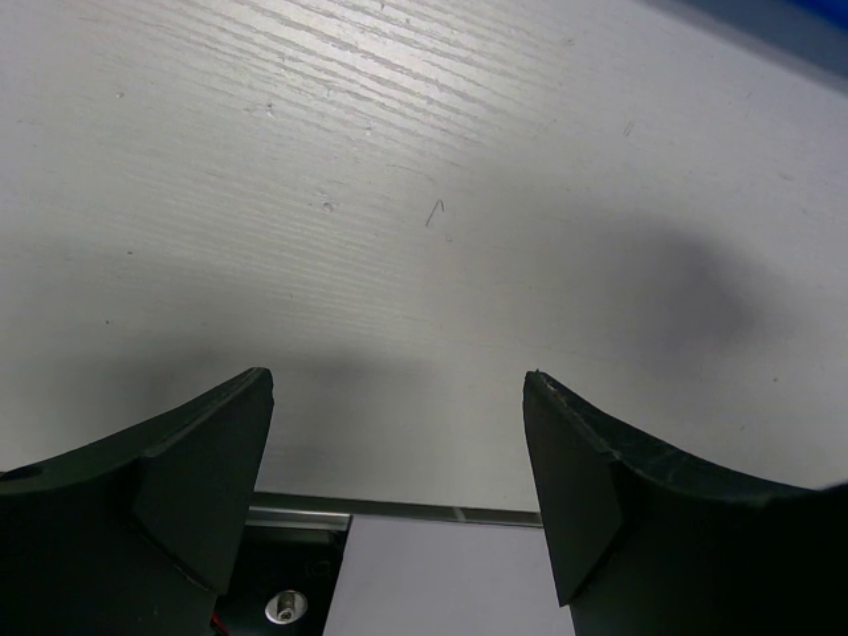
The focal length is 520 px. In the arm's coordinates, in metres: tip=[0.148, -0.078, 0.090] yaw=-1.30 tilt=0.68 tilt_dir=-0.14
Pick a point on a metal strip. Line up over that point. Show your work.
Metal strip: at (398, 510)
Going straight down, the gripper lands at: (343, 312)
Gap right in the image ≈ 0.025 m
Gap up in the image ≈ -0.105 m
Image right, in the arm's axes = (cos(yaw), sin(yaw)) = (cos(-1.30), sin(-1.30)) = (0.267, -0.964)
Image up, in the arm's axes = (-sin(yaw), cos(yaw)) = (0.964, 0.267)
Move = gap right × image right + gap up × image up = 0.025 × (0.267, -0.964) + (-0.105) × (0.964, 0.267) = (-0.095, -0.052) m
Goal = tip + move = (0.148, -0.078) + (-0.095, -0.052) = (0.053, -0.130) m
Length of the move = √((-0.095)² + (-0.052)²) = 0.108 m
Lined up to begin with (within 0.02 m)? 0.108 ≥ 0.02, so no
